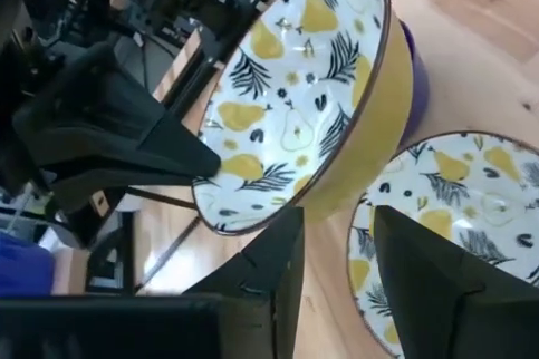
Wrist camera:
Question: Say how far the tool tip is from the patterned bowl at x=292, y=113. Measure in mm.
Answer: ~92 millimetres

